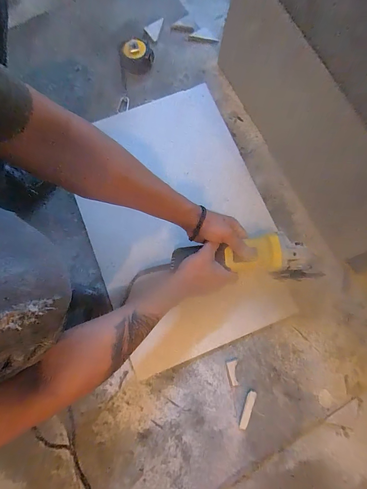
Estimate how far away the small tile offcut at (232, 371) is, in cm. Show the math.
Opposite edges: (232, 360), (233, 387)
True size ≈ 5.4 cm
Size in pixels = √((233 - 232)² + (387 - 360)²) = 27 px
Focal length ≈ 250 px
Depth = focal length · true size / size in pixels = 250 · 5.4 / 27 = 50.0 cm
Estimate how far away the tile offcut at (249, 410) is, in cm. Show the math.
Opposite edges: (253, 390), (241, 430)
True size ≈ 8.0 cm
Size in pixels = √((253 - 241)² + (430 - 390)²) = 42 px
Depth = focal length · true size / size in pixels = 250 · 8.0 / 42 = 47.6 cm
